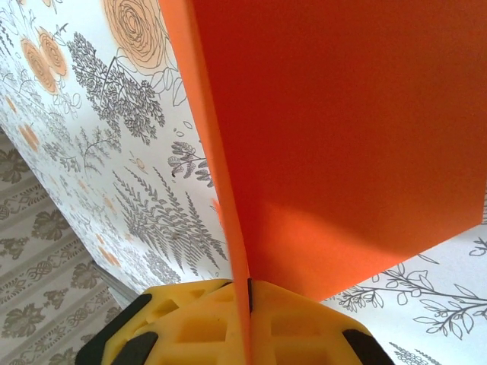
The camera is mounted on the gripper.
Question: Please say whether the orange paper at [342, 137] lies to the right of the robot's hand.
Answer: Yes.

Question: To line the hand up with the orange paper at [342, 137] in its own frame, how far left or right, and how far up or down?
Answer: Right by 2.6 cm, up by 4.8 cm.

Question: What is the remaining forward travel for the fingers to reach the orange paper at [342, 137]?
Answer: 1.2 cm.

